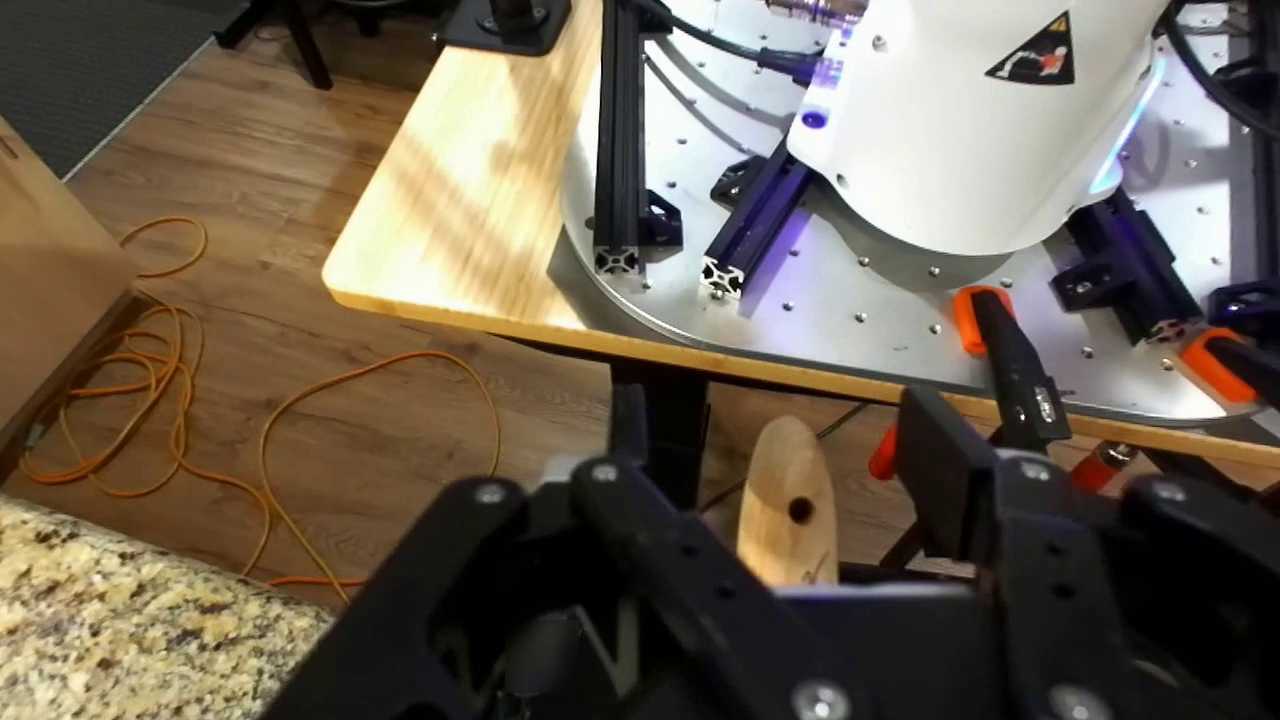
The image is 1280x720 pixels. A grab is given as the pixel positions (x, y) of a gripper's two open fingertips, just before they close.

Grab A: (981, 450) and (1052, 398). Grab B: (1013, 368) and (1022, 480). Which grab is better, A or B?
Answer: A

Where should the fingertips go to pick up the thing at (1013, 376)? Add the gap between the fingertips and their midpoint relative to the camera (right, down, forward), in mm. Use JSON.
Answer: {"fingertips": [[952, 419], [1083, 424]], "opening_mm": 63, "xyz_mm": [183, 30, 360]}

